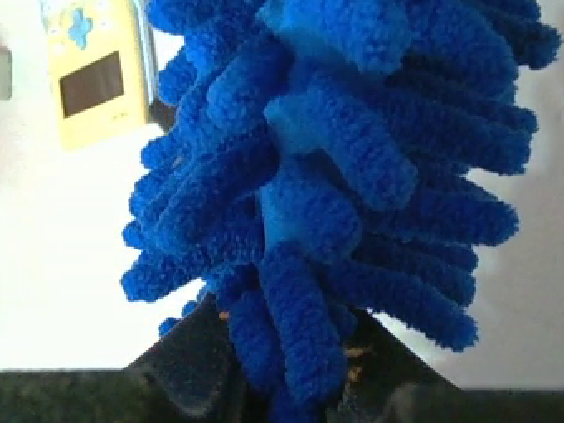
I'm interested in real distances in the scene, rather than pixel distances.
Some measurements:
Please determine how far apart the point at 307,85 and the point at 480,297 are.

6.1 inches

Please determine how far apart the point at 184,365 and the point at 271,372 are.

0.4 inches

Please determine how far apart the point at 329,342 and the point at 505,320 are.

5.9 inches

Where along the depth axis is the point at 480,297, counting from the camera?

8.8 inches

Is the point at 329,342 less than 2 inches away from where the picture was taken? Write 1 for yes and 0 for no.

0

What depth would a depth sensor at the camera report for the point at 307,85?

3.6 inches

